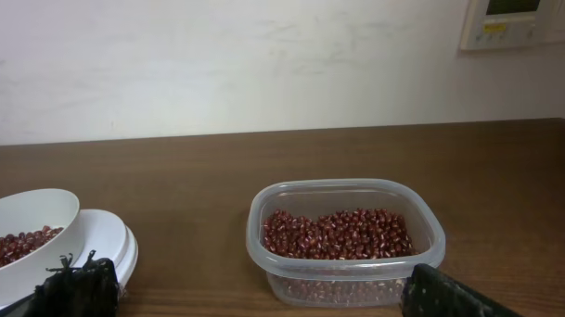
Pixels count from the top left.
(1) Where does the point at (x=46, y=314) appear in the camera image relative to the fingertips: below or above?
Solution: Below
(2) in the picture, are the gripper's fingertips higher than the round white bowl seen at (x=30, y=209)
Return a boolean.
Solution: False
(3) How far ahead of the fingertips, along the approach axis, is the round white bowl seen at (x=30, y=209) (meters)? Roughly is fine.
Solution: 0.20
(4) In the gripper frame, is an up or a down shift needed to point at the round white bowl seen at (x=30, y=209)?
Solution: down
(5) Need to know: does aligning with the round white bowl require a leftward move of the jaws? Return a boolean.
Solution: True
